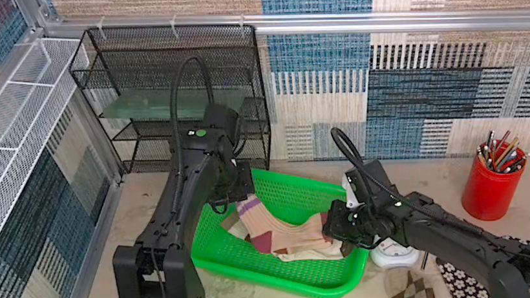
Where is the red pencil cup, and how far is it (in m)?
(490, 181), 1.010 m
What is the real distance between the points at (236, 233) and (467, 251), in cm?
57.8
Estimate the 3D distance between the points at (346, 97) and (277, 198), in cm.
28.1
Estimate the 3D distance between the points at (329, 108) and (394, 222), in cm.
48.2
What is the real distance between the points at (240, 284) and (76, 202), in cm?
42.7
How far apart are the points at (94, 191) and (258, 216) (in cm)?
45.2
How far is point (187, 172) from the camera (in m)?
0.69
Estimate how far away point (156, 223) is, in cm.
63.6
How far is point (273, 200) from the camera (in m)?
1.11
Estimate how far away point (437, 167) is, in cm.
122.6
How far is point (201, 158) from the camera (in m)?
0.71
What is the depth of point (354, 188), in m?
0.82
